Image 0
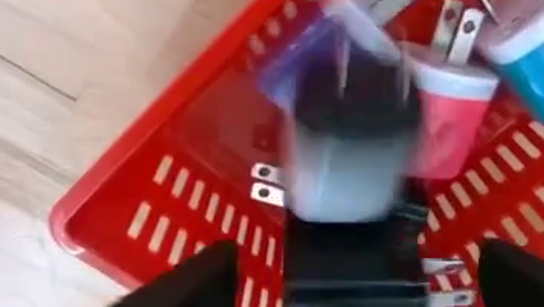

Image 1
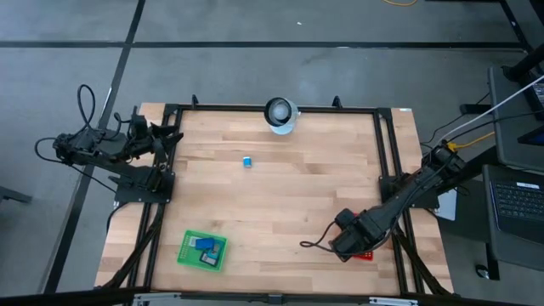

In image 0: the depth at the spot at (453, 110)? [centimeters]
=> 13.8 cm
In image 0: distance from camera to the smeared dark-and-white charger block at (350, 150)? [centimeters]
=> 11.1 cm
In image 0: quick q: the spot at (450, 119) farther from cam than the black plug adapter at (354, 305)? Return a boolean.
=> True
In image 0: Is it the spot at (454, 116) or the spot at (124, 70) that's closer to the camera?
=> The spot at (454, 116)
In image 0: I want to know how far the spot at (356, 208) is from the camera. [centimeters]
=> 11.8 cm
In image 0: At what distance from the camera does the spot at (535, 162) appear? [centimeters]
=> 15.8 cm
